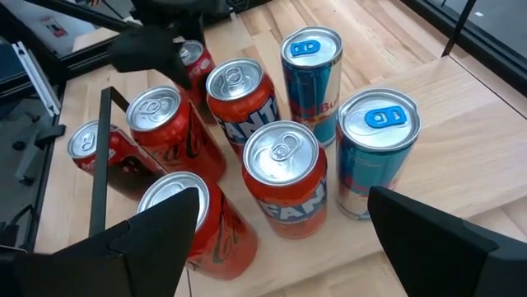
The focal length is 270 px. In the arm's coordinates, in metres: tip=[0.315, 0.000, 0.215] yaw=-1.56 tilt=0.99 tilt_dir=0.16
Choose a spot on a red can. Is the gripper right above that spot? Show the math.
Red can: at (284, 170)
Spot straight below the gripper: (313, 278)
Offset right in the picture ≈ -0.007 m
Offset up in the picture ≈ 0.048 m
Picture right, in the arm's axes = (cos(yaw), sin(yaw)) = (cos(-1.56), sin(-1.56)) = (0.011, -1.000)
Picture up, in the arm's axes = (-sin(yaw), cos(yaw)) = (1.000, 0.011)
Move = offset right · picture right + offset up · picture up = -0.007 · (0.011, -1.000) + 0.048 · (1.000, 0.011) = (0.048, 0.008) m
New position = tip + move = (0.315, 0.000) + (0.048, 0.008) = (0.363, 0.008) m
Distance to move = √(0.048² + 0.008²) = 0.049 m
Lined up (within 0.02 m)? 0.049 ≥ 0.02, so no
